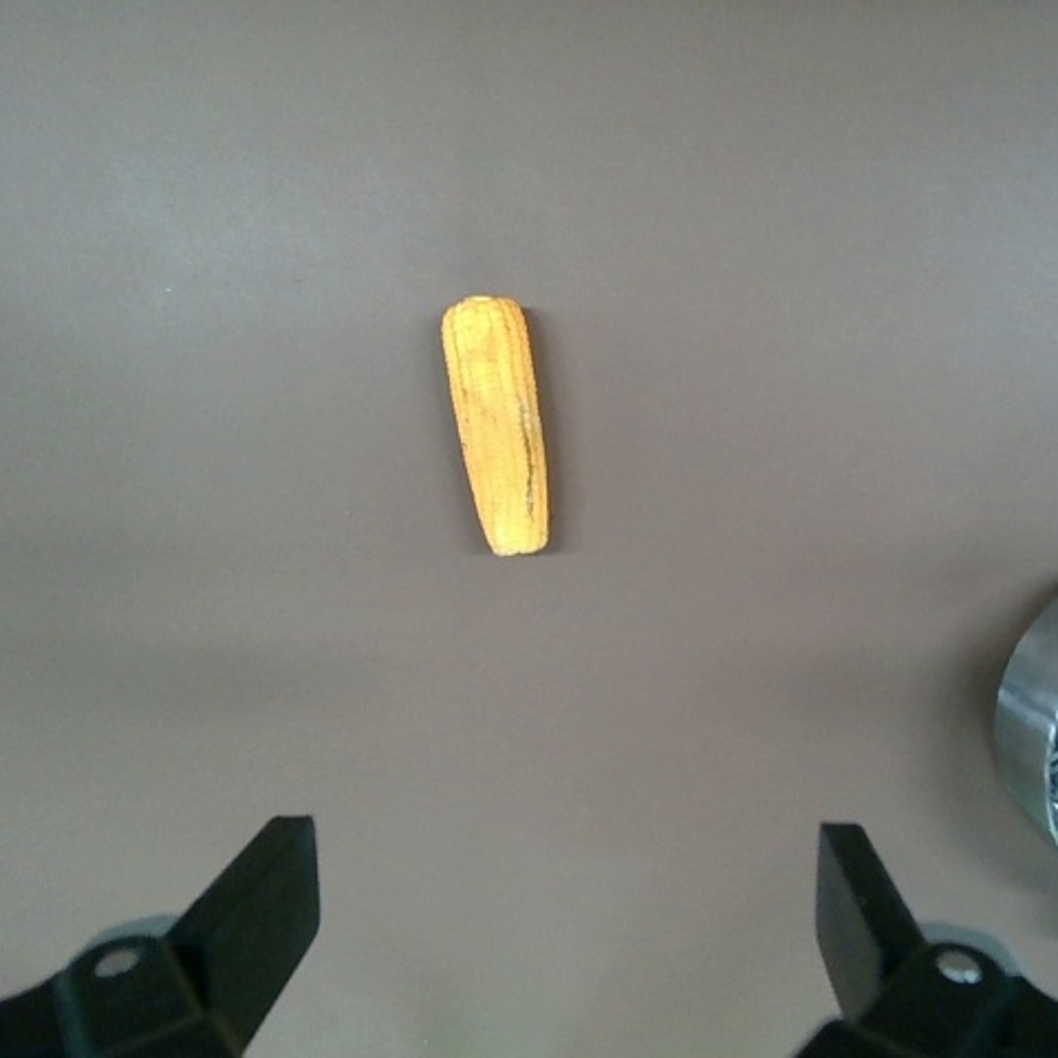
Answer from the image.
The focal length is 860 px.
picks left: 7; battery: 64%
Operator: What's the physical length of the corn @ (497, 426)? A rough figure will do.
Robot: It's 15 centimeters long.
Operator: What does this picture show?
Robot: A yellow ear of corn lies on a plain grey surface, with two dark gripper fingers and part of a round metal object at the edges.
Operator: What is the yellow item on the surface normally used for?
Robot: Eating as food.
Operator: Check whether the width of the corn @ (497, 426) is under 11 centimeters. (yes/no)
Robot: yes
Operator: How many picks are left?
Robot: There are 7 picks left.
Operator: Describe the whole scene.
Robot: The view looks down on a mostly empty grey surface with a yellow corn cob near the middle. Two black gripper fingers reach in from the bottom corners. A shiny silver, rounded object is partly visible at the right edge.
